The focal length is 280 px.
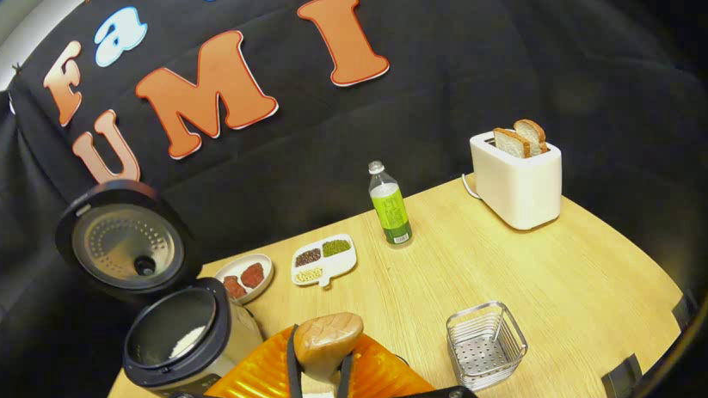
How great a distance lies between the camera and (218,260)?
0.90m

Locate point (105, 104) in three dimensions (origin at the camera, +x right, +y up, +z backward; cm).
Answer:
(-79.2, 37.0, -57.3)

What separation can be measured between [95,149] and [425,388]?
1131mm

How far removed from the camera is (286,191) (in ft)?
2.61

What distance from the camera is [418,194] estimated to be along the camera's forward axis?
81.0cm

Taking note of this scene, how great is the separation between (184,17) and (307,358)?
2.961ft

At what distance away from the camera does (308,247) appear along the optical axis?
0.72m

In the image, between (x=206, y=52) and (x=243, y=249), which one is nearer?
(x=206, y=52)

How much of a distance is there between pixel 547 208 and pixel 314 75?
64.9 centimetres

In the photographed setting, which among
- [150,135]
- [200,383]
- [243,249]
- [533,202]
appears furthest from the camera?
[243,249]

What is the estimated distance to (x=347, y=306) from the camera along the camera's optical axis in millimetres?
486

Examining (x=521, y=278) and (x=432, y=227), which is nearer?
(x=521, y=278)

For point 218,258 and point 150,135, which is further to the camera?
point 218,258

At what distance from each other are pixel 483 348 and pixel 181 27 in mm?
1044

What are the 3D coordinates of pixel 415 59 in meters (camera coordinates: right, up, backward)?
(0.182, 0.428, -0.655)

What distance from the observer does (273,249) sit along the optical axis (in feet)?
2.66

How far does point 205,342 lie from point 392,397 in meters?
0.32

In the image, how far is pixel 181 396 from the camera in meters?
0.05

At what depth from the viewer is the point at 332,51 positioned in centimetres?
62.7

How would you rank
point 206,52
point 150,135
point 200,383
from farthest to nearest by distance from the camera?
point 150,135, point 206,52, point 200,383

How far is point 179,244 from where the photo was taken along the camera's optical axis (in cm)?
39.9

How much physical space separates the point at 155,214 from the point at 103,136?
2.161ft

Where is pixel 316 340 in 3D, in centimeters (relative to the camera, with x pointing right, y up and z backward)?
(-1.4, -6.8, -10.2)
